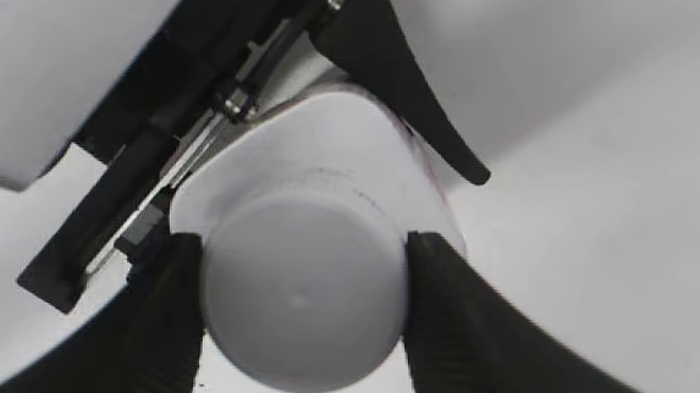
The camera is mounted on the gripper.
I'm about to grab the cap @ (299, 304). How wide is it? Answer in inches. Roughly 1.4 in.
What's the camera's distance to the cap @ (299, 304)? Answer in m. Roughly 0.104 m.
